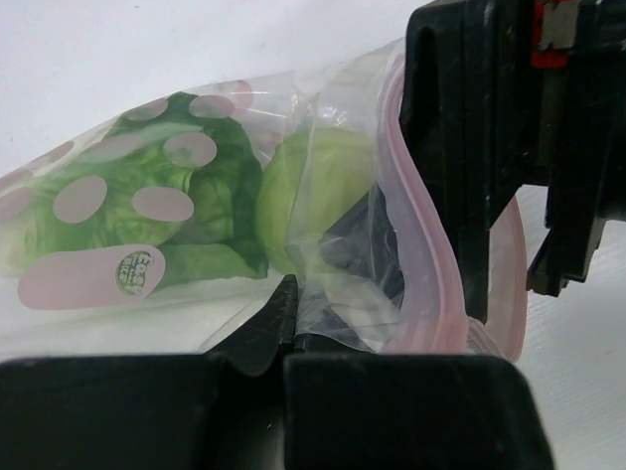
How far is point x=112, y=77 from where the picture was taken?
30.4 cm.
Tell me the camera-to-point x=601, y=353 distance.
25.4 cm.
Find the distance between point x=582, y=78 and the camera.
9.2 cm.
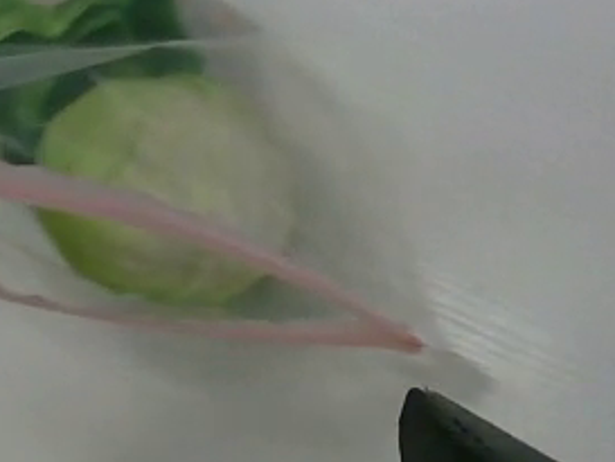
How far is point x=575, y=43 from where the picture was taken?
35.9 cm.
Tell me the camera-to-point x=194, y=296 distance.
33.1 cm.
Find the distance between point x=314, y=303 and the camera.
36.1 cm.
